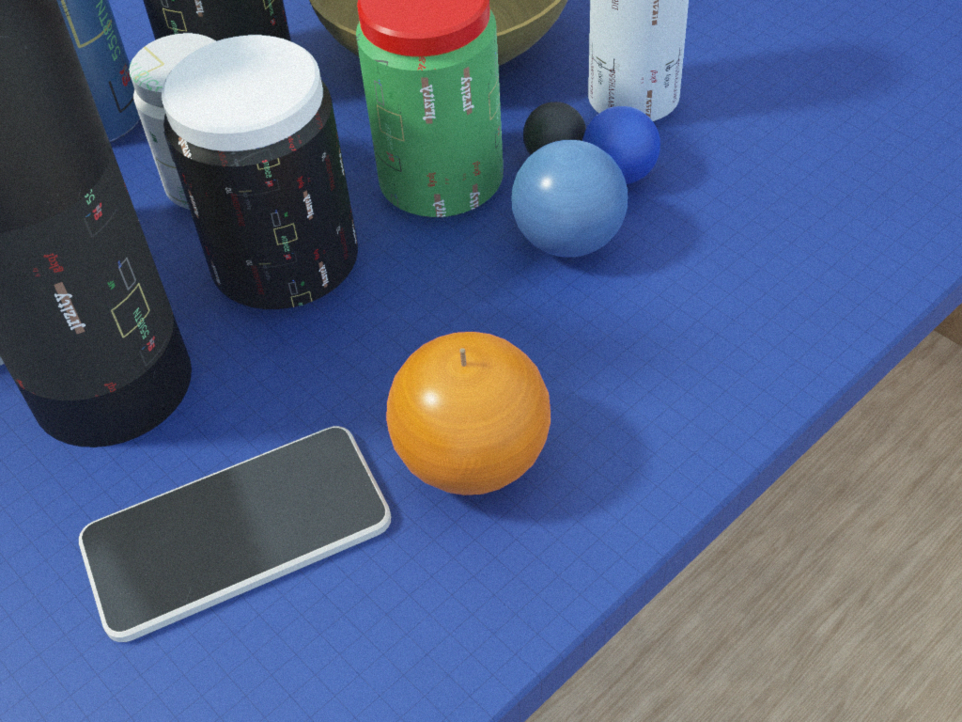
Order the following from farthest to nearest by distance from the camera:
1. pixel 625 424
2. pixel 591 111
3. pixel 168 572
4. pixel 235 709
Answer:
1. pixel 591 111
2. pixel 625 424
3. pixel 168 572
4. pixel 235 709

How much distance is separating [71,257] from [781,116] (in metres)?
0.46

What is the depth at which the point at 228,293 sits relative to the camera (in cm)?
67.7

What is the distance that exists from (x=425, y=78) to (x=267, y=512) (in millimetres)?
246

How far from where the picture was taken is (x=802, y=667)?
146.9 cm

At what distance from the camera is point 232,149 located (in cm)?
58.8

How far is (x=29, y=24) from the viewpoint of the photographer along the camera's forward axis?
0.46 metres

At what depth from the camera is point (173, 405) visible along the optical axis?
634 mm

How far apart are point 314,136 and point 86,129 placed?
12.8 centimetres

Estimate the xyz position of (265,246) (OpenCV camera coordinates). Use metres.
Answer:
(-0.116, -0.061, 0.635)

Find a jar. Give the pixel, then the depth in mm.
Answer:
(261, 170), 596 mm

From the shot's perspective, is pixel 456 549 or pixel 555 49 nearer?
pixel 456 549

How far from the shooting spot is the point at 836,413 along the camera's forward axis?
2.075 ft

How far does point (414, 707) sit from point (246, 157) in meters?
0.28

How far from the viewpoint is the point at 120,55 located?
0.76 meters

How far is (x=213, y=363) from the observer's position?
0.66m

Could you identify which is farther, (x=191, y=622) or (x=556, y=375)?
(x=556, y=375)

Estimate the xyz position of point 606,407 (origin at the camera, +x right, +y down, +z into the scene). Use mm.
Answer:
(66, 25, 622)
